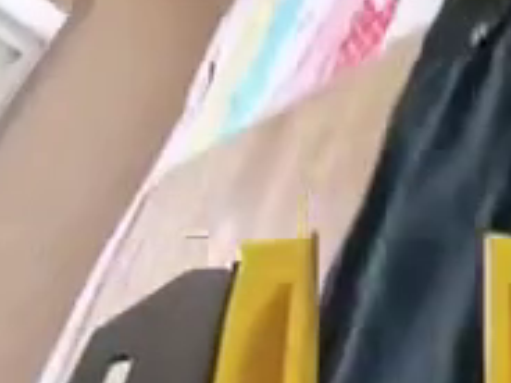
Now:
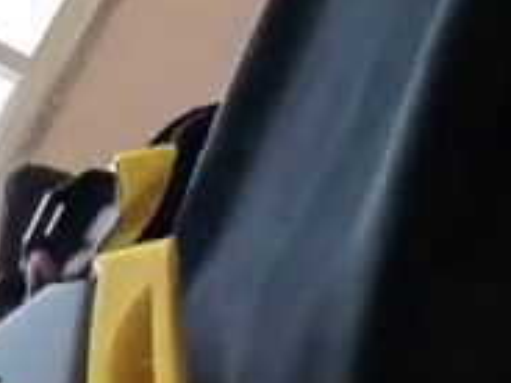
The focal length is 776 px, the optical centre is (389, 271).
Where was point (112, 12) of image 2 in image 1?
out of view
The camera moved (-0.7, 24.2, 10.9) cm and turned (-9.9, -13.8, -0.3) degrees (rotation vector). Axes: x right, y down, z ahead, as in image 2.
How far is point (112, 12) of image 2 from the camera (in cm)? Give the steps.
In image 1: out of view, so can't triangulate
Estimated depth ~ 151.0 cm
